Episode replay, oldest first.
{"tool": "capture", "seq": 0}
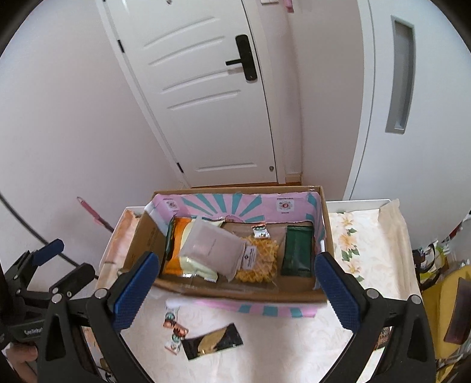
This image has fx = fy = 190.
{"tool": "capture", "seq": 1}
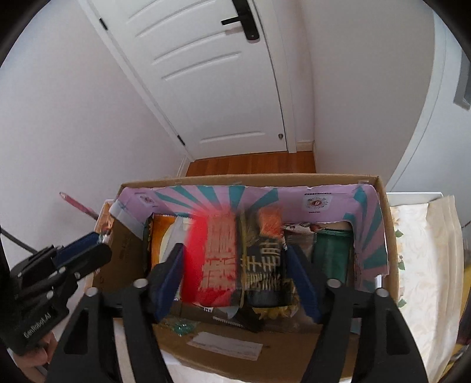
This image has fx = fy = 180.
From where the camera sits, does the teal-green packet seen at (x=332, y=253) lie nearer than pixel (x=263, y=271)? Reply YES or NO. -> NO
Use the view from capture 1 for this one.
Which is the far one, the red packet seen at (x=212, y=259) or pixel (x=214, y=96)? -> pixel (x=214, y=96)
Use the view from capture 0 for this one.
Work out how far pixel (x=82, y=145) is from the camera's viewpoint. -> 66.0 centimetres
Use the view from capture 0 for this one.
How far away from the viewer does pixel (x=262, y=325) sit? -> 23.3 centimetres
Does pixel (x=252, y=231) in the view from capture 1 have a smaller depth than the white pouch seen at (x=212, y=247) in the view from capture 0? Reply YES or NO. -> YES
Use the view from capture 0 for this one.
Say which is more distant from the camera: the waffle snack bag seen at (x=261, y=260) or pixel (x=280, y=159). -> pixel (x=280, y=159)
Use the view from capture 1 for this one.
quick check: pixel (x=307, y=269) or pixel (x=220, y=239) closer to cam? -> pixel (x=307, y=269)
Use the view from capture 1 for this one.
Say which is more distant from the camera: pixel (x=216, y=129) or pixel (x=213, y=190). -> pixel (x=216, y=129)
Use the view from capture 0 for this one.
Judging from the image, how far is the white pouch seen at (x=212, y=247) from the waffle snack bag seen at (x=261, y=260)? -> 8.3 centimetres
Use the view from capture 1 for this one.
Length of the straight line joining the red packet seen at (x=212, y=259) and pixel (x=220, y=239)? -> 1.5 centimetres
